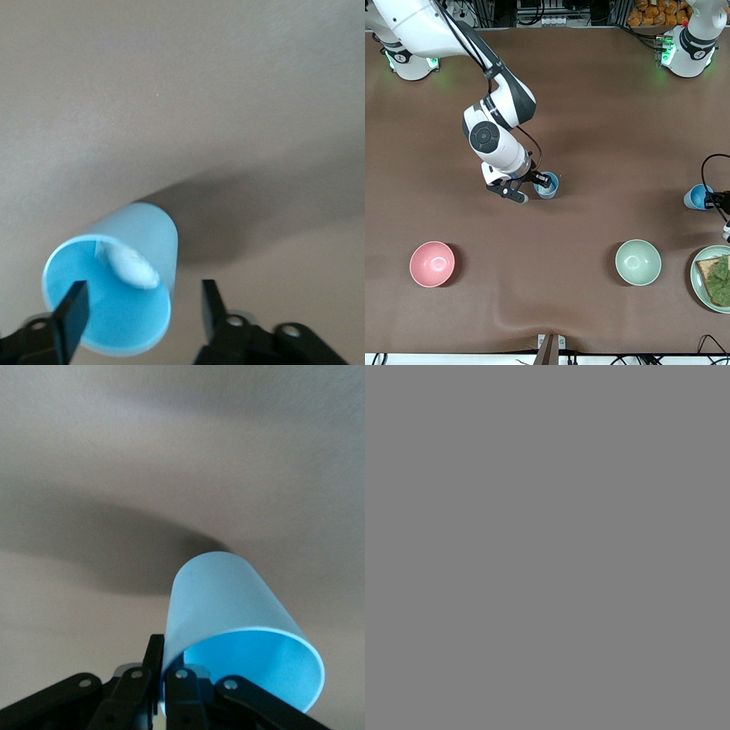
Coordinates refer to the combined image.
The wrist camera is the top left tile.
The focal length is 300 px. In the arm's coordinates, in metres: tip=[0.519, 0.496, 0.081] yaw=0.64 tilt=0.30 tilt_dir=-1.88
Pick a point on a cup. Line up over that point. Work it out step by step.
Cup: pixel (113, 300)
Where the gripper would land: (172, 234)
Error right in the picture ≈ -0.028 m
Error up in the picture ≈ -0.026 m
Picture right, in the arm's axes = (cos(yaw), sin(yaw)) = (cos(0.64), sin(0.64)) = (0.802, 0.597)
Picture up, in the arm's axes = (-sin(yaw), cos(yaw)) = (-0.597, 0.802)
Move = error right × picture right + error up × picture up = -0.028 × (0.802, 0.597) + (-0.026) × (-0.597, 0.802) = (-0.007, -0.038) m
Target = tip + move = (0.519, 0.496) + (-0.007, -0.038) = (0.512, 0.458) m
Distance to move = √((-0.007)² + (-0.038)²) = 0.039 m
Lined up to begin with (within 0.02 m)? 0.039 ≥ 0.02, so no
